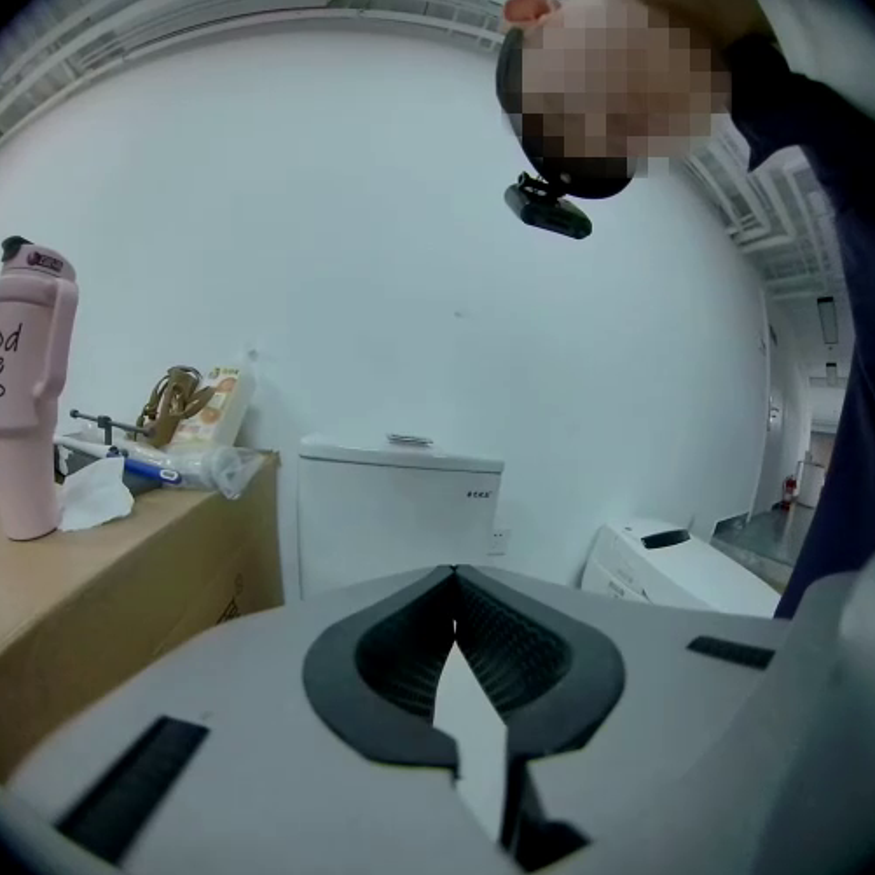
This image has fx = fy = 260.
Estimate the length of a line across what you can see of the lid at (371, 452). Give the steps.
True size ≈ 34.1 cm
Edges: (301, 446), (503, 465)
Size in pixels = √((503 - 301)² + (465 - 446)²) = 203 px
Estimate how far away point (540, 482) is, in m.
0.754
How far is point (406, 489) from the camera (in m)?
0.427
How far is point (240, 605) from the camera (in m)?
0.335
